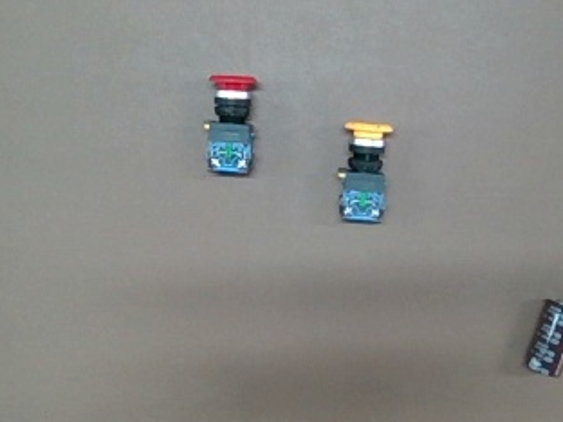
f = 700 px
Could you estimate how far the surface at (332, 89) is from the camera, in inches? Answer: 22.9
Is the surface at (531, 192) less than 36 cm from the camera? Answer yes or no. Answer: No
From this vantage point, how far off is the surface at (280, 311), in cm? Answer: 60.2
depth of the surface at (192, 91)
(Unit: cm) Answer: 58.8
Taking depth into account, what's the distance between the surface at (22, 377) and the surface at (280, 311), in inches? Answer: 9.3
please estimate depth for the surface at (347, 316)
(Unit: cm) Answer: 59.9
